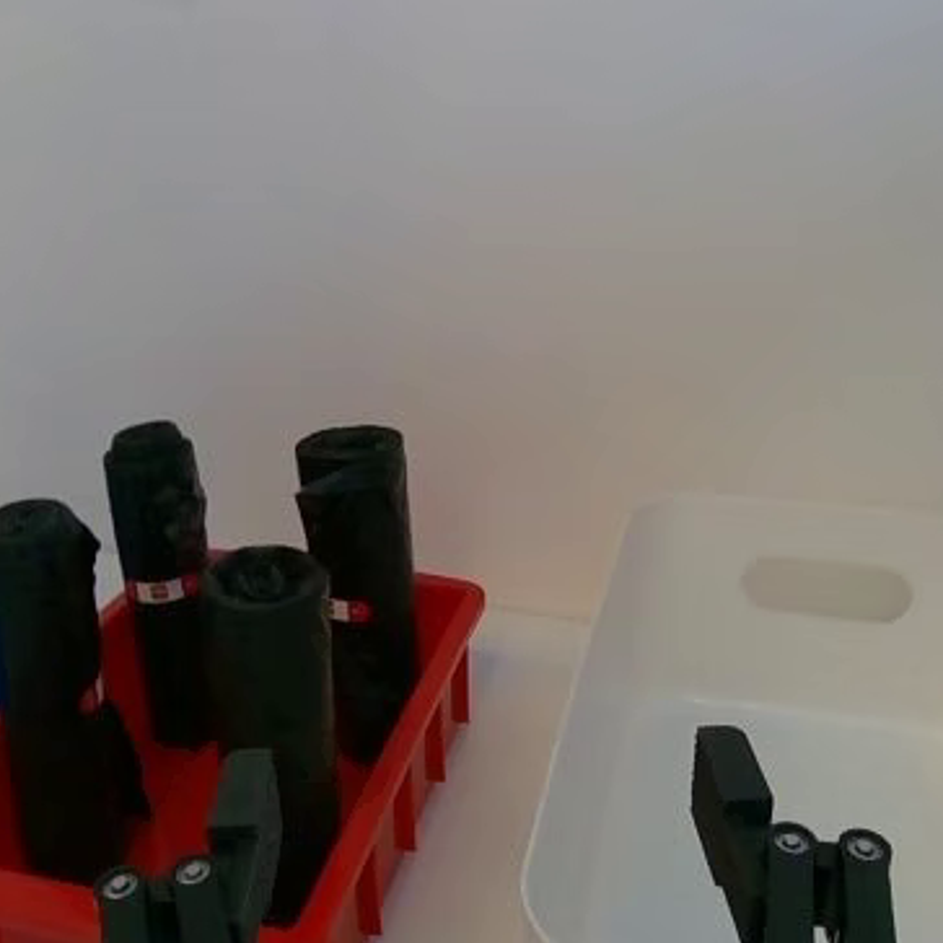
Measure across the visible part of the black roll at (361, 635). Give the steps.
Physical span ≈ 15.8 cm
Opposite edges: (347, 429), (371, 760)
Span in the image = √((371 - 347)² + (760 - 429)²) = 332 px
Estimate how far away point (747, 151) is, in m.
0.494
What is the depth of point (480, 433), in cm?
59.1
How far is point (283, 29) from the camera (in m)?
0.536
